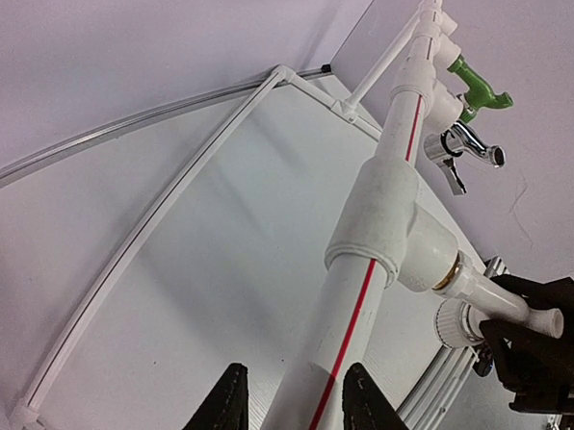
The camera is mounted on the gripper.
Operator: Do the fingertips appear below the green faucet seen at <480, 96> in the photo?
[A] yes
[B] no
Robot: A
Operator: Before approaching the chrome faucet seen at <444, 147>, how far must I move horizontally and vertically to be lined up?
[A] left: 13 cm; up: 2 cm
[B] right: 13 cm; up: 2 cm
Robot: B
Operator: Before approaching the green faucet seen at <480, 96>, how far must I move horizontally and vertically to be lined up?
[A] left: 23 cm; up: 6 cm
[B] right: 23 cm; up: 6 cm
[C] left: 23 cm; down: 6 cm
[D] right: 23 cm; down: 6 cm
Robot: B
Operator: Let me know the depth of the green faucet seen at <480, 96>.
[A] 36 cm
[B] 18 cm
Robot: A
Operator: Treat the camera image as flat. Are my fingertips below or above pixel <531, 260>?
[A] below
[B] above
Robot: A
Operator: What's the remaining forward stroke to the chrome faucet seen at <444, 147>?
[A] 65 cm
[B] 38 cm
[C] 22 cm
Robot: C
